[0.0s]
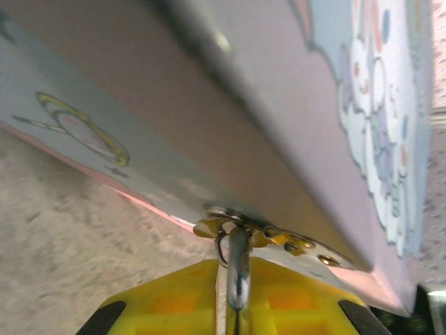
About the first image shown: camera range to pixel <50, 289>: 7.6cm
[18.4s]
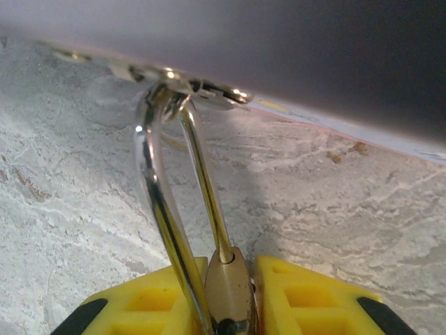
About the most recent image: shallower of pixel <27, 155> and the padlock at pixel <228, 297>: The padlock at pixel <228, 297>
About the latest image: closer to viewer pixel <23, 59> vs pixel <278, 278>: Pixel <278, 278>
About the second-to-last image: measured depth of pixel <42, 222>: 7.4cm
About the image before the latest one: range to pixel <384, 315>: 16.5cm
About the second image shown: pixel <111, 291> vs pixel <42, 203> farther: Pixel <42, 203>
